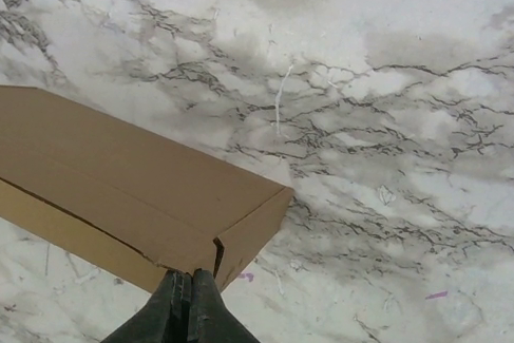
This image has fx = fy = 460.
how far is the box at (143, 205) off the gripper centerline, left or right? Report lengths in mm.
left 22 mm

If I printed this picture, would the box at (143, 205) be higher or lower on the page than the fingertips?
higher

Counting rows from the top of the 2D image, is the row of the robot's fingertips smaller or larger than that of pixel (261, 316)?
smaller

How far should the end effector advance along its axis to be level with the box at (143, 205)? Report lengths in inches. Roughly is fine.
2 in

